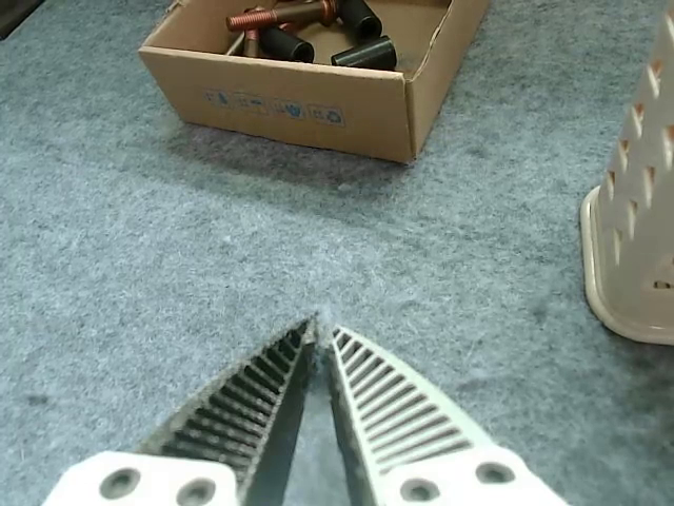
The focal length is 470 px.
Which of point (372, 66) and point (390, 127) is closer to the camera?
point (390, 127)

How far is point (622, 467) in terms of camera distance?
0.496 ft

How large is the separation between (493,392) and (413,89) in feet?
0.405

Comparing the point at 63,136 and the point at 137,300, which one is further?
the point at 63,136

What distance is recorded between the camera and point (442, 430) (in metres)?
0.089

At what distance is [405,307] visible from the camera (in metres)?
0.196

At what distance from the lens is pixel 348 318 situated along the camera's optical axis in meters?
0.198

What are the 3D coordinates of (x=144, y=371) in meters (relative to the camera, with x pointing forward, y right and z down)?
(0.203, -0.082, 0.051)

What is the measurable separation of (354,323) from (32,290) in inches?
6.57

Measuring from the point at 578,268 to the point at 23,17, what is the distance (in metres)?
0.489

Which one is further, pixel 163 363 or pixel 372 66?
pixel 372 66

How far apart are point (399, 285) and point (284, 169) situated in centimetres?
9.4

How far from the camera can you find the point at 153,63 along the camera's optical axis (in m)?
0.253

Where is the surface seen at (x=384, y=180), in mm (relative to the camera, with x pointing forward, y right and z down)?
(235, 24, -36)

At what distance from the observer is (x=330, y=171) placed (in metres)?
0.246

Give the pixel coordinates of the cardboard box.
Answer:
[305, 100]

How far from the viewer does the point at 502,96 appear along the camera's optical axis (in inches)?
9.84

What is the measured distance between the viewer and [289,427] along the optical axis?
0.343ft
